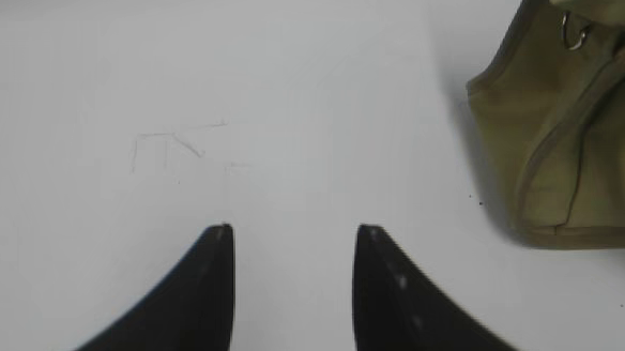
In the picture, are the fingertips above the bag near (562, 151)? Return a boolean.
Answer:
False.
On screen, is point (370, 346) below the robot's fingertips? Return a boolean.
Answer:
True.
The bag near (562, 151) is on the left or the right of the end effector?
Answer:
Right, that's it.
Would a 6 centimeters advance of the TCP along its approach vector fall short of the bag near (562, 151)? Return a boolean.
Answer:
true
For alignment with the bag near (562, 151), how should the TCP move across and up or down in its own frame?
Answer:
Go 12.1 centimeters right and 2.1 centimeters down.
